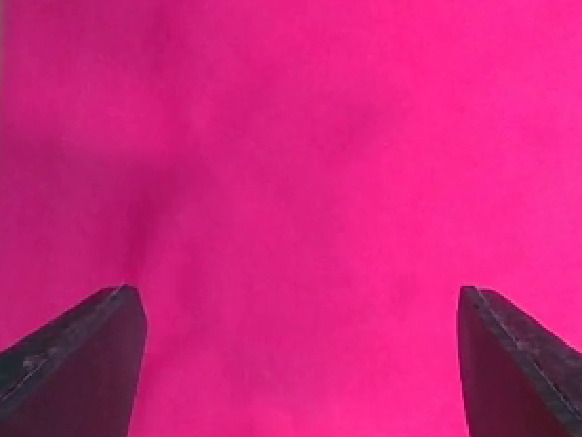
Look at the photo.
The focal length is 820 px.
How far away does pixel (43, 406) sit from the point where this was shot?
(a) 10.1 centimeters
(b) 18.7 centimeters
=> a
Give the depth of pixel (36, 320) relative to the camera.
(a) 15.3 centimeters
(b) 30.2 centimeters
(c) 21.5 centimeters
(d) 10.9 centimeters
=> c
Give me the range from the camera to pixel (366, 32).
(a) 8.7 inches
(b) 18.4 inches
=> a
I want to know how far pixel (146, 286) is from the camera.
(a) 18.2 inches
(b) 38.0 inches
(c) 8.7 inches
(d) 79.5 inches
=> c
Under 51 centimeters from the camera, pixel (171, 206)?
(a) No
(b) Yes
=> b
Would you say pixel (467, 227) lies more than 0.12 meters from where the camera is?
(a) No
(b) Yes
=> b
